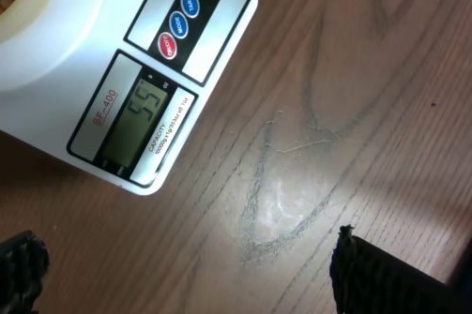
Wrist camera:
which direction does the display have to move sideways to be centered in the pic? Answer in JSON.
=> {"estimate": "right"}
Is the display less than 2 inches wide from edge to edge? Answer in JSON.
=> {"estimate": true}
Right or left: which way would the scale at <107, 112> need to move to be horizontally centred in the frame? Answer in JSON.
=> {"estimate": "right"}
